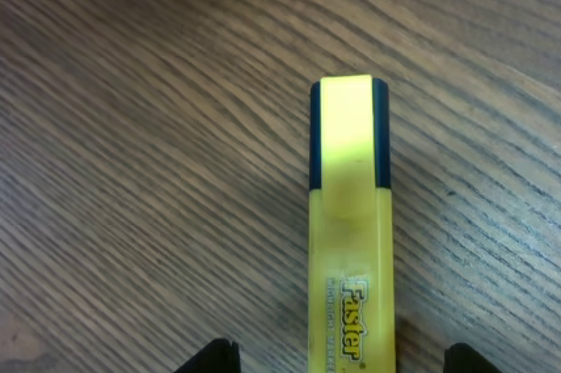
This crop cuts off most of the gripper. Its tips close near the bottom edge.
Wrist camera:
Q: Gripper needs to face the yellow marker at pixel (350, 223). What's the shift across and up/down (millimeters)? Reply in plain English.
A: 1 mm to the right and 18 mm up to line up with the yellow marker at pixel (350, 223).
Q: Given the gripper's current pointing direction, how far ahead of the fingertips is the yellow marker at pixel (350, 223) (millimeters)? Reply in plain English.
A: Looks like 34 mm.
